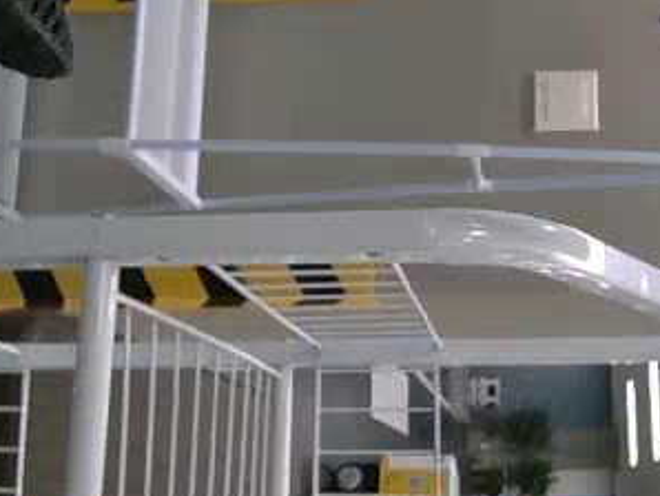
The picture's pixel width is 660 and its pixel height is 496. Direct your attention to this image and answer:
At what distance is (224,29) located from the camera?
1.861 m

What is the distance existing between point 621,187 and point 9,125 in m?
1.195

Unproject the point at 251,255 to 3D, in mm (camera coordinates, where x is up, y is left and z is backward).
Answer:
(-3, 27, -308)

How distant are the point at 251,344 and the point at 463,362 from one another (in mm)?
134

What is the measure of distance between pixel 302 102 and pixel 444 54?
0.296 metres

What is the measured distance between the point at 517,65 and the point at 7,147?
3.074 feet

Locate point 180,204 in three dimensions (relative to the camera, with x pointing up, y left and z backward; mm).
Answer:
(77, 271, -1655)

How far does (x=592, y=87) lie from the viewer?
1.632m

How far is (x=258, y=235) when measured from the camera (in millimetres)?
307

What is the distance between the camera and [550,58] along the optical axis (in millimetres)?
1677

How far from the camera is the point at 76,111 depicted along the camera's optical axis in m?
1.879

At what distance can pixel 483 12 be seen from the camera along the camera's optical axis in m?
1.741

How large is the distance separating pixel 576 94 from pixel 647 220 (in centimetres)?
28.1

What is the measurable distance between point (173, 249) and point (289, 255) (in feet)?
0.134

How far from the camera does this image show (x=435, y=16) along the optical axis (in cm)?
176.3

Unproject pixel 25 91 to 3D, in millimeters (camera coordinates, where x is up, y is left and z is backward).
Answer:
(320, 624, -1901)

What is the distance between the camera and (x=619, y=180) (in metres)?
1.411

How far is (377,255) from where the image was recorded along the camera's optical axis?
303 mm
